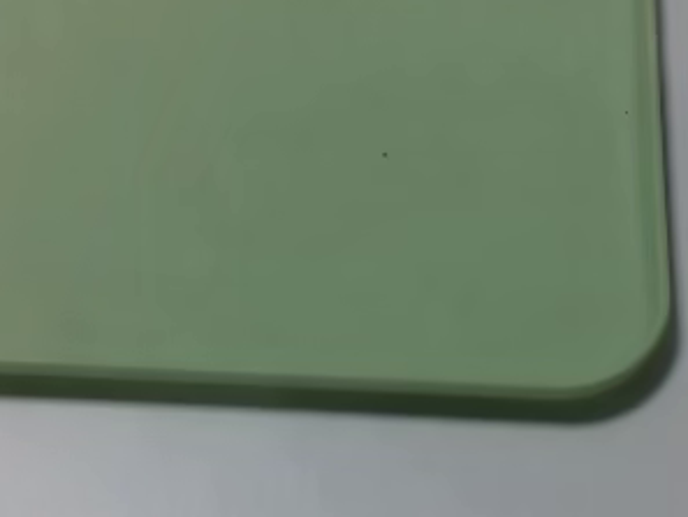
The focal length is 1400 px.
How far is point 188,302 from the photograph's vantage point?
41.7 cm

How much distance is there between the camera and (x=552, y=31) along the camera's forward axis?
1.539 feet

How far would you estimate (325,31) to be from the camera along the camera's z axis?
472 millimetres

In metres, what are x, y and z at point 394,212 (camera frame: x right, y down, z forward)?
(0.016, -0.014, 0.432)

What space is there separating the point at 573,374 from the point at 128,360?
5.02 inches

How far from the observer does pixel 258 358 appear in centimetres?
40.6

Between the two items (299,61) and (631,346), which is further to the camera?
(299,61)

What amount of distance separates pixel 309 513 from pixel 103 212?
119 millimetres

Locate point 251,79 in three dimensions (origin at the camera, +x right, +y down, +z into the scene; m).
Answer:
(-0.030, -0.058, 0.462)

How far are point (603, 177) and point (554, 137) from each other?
0.069ft

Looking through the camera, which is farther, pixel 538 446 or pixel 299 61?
pixel 299 61

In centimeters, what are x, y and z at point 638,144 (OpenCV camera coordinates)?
(9.3, -3.6, 44.1)

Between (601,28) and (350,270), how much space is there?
125mm

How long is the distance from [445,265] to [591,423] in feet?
0.215

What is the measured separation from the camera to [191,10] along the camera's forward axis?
479 mm

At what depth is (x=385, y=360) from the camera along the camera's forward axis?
0.404 meters

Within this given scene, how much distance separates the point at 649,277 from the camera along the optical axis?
41.3 cm

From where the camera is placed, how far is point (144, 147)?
17.66 inches

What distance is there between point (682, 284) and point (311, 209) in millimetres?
114

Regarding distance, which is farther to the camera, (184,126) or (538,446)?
(184,126)

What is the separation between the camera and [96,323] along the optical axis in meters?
0.414
